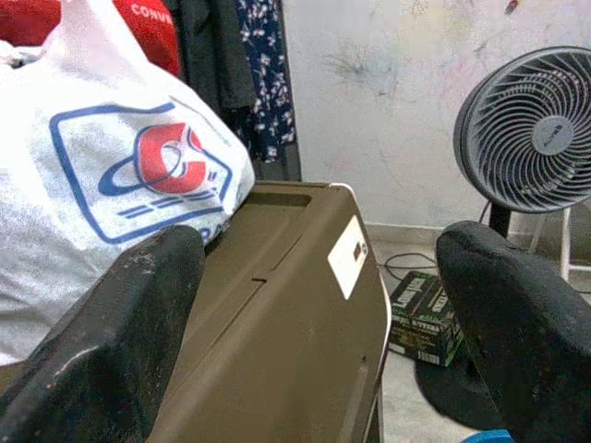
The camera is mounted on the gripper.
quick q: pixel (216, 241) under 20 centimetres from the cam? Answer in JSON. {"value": false}
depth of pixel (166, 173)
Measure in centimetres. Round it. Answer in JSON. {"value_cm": 30}
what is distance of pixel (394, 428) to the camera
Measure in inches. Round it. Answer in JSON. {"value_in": 35}
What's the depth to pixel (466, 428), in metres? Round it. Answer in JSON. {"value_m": 0.88}
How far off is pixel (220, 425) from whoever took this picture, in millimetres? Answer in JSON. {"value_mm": 220}
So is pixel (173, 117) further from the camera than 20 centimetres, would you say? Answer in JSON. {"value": true}
